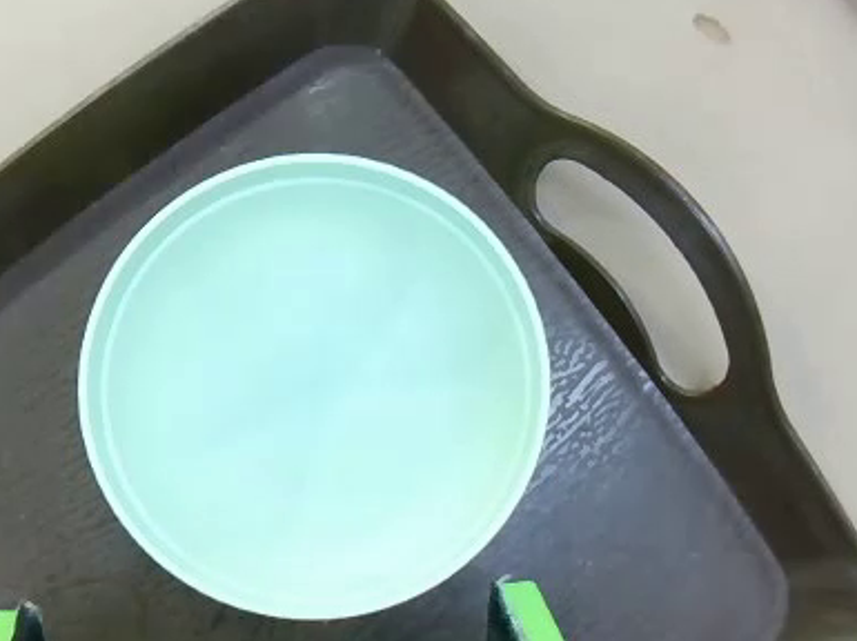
### Exceeds 47 mm in width: the mint green bowl?
yep

